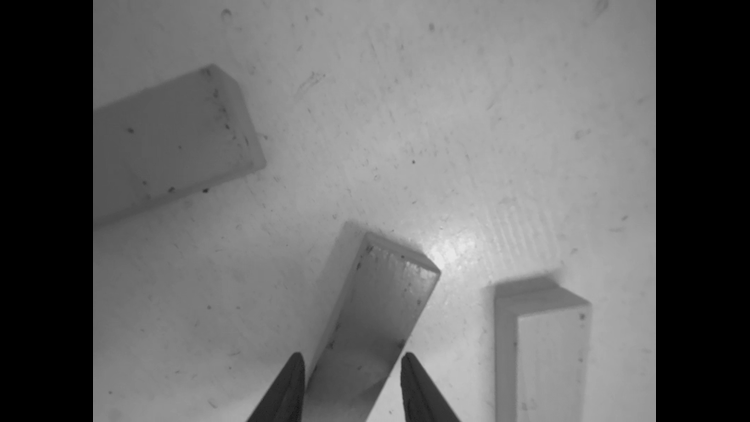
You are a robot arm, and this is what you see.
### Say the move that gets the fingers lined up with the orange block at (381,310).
Right: 1.4cm and up: 2.3cm

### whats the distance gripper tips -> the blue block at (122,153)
10.2cm

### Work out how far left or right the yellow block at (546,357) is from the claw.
Right: 7.9cm

